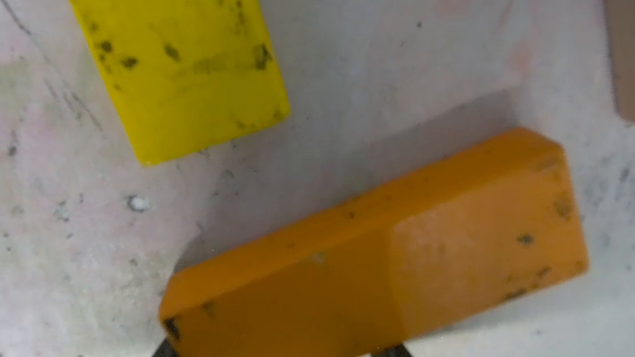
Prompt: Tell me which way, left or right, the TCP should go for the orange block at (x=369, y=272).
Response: Right, that's it.

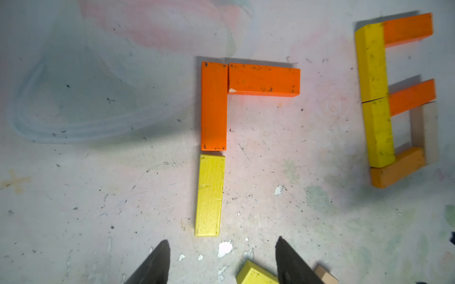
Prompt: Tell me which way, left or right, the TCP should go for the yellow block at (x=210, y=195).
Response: Left, that's it.

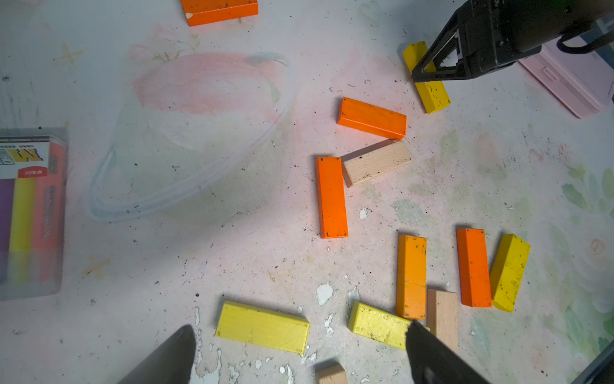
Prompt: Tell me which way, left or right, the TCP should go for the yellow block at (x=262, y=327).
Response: Left, that's it.

